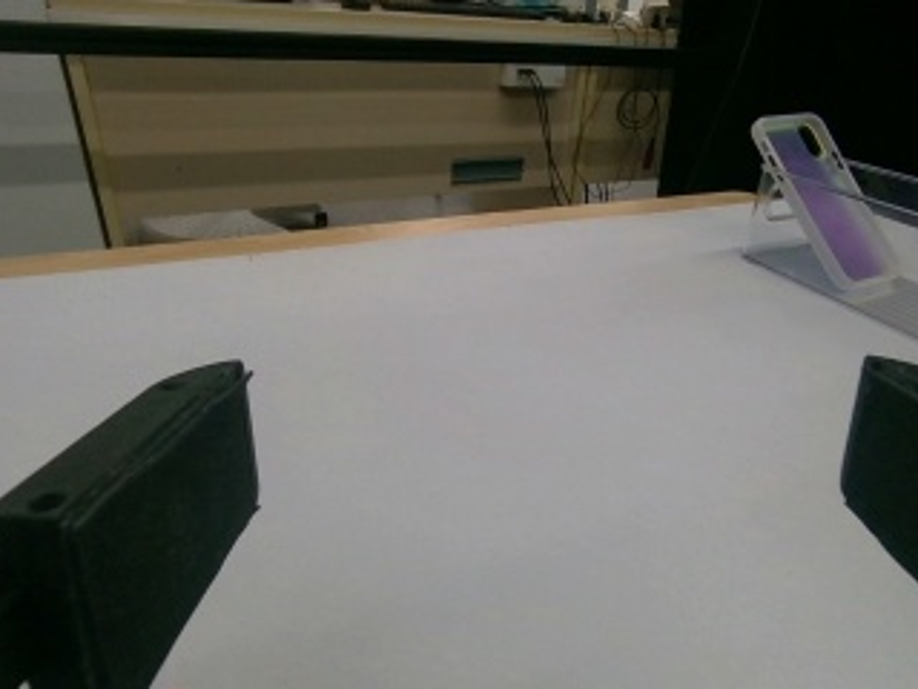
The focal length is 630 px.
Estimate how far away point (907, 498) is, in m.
0.083
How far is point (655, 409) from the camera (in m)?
0.300
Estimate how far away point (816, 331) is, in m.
0.387
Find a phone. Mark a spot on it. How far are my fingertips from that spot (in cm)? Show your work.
Where the fingertips would meet: at (535, 385), depth ≈ 11.4 cm
Phone: at (804, 165), depth ≈ 46.5 cm
Ahead = object depth − fingertip depth = 46.5 − 11.4 = 35.1 cm
Right of the fingertips ≈ 23.2 cm
Down from the fingertips ≈ -14.2 cm
Straight-line distance = √(ahead² + right² + down²) = √(35.1² + 23.2² + (-14.2)²) = 44.4 cm
